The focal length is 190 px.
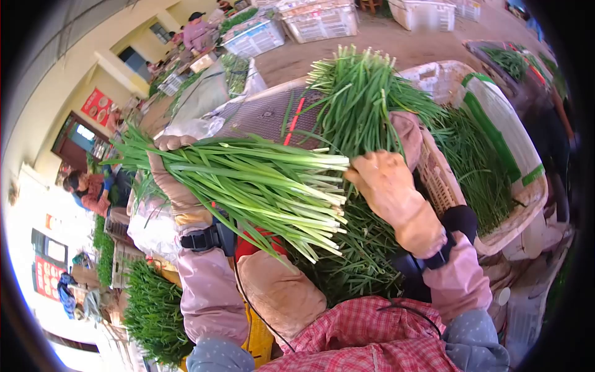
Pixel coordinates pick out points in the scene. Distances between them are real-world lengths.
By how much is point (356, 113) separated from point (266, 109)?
361 millimetres

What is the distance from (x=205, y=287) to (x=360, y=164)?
0.31m

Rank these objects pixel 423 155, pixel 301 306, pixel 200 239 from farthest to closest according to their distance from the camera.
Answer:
pixel 423 155, pixel 301 306, pixel 200 239

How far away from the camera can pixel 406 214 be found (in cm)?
21.8

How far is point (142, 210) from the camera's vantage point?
641 millimetres

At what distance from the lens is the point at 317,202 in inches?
10.08

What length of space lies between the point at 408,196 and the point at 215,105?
39.17 inches

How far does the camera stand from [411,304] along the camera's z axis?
28.9cm

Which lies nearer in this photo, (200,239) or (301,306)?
(200,239)

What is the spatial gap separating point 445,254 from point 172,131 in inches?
38.38

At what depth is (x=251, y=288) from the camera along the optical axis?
0.38 meters

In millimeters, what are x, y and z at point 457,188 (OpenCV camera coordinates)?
(415, 18, 340)

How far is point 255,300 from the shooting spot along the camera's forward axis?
37.8 centimetres

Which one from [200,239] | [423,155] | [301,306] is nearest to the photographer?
[200,239]

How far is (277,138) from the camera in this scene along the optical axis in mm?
607

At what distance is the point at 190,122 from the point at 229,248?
74.1cm

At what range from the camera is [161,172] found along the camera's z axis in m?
0.26

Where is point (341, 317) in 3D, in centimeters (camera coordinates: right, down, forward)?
(10.0, 27.1, 30.0)

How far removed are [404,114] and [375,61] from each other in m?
0.20

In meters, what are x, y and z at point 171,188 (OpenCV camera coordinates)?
(-0.195, 0.010, 0.266)

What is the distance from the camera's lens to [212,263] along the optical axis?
0.27 m
